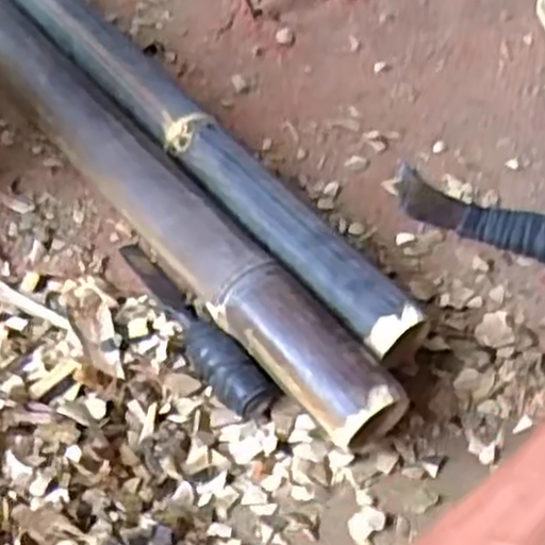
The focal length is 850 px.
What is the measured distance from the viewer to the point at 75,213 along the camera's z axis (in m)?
0.734

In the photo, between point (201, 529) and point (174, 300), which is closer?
point (201, 529)

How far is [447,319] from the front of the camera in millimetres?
690

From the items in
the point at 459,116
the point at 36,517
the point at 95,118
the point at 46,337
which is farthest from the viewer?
the point at 459,116

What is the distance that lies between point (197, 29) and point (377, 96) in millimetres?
202

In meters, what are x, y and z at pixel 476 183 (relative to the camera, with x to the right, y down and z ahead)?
(0.176, -0.073, 0.779)

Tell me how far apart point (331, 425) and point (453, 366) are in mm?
146

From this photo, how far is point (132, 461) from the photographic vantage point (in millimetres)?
581

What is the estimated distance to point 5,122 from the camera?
793 millimetres

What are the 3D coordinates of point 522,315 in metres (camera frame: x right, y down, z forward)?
(0.196, 0.037, 0.691)

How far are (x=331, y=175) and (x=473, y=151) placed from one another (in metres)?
0.131

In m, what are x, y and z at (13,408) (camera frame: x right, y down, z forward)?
(-0.184, 0.096, 0.581)

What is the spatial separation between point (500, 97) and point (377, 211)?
19.9 centimetres

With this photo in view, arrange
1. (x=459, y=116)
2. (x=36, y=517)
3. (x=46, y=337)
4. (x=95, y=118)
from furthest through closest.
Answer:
(x=459, y=116), (x=95, y=118), (x=46, y=337), (x=36, y=517)

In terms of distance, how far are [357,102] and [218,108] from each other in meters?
0.130

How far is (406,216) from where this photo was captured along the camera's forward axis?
74.4cm

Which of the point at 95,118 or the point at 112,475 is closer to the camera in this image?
the point at 112,475

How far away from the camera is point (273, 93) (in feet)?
2.779

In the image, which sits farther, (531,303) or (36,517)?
(531,303)

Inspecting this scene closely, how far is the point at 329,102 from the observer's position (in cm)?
83.6

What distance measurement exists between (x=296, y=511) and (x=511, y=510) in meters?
0.243

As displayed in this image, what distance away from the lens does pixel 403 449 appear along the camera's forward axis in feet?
2.018

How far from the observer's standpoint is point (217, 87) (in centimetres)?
84.8
